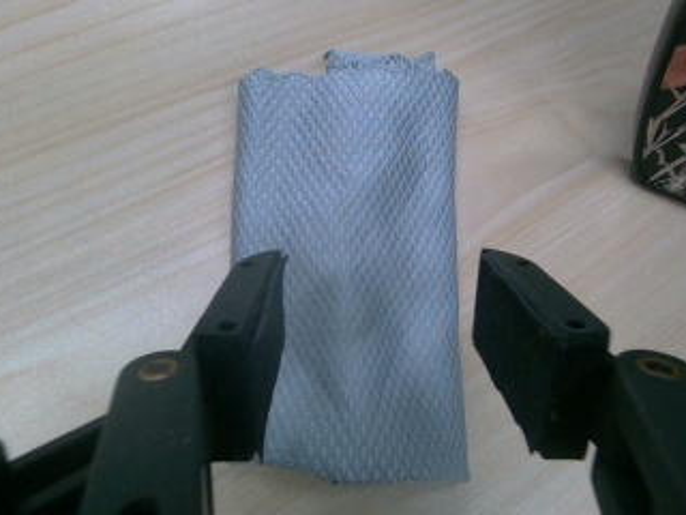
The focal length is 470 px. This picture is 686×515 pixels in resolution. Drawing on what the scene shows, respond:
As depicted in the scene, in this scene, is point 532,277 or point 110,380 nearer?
point 532,277

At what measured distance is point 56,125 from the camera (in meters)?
0.151

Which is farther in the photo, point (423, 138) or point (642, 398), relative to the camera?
point (423, 138)

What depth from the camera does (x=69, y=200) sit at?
0.476 feet

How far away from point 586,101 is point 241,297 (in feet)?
0.591

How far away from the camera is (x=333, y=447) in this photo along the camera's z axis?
0.122 metres

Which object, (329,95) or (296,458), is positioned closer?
(296,458)

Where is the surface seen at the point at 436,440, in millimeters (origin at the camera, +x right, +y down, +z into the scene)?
(26, 51, 129)

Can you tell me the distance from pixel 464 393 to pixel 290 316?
0.063 m

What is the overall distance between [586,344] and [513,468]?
0.097 metres

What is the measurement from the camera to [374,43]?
18.3 centimetres

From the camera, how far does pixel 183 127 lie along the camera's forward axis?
0.159 metres

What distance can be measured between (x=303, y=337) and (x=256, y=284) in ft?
0.170

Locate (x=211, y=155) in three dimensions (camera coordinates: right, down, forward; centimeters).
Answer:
(-4.5, -3.5, 15.8)

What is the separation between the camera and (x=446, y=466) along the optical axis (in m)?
0.128

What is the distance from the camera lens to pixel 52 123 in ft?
0.495

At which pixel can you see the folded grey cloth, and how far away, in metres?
[348,267], 0.137 metres

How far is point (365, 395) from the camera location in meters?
0.126
